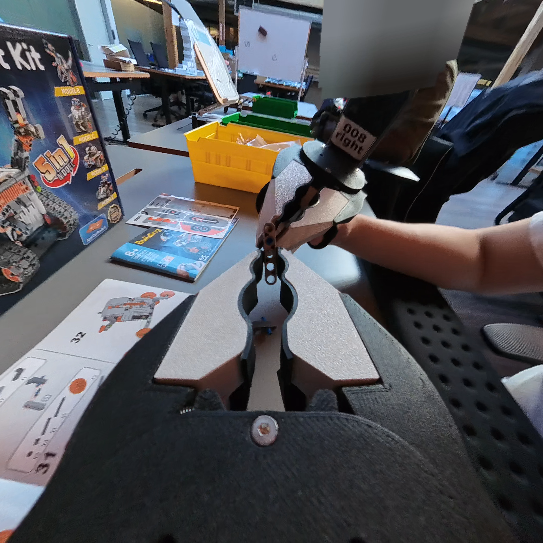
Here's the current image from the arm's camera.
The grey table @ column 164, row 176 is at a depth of 55.7cm.
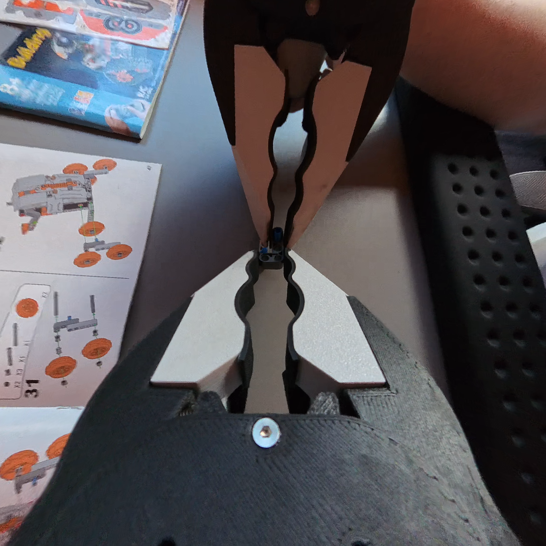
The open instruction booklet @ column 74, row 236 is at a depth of 16.9cm.
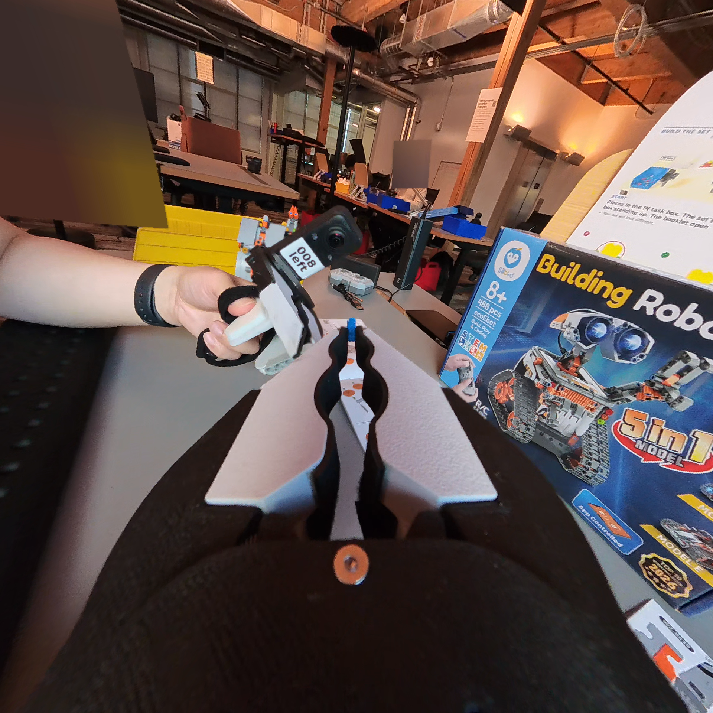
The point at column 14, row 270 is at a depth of 30.9cm.
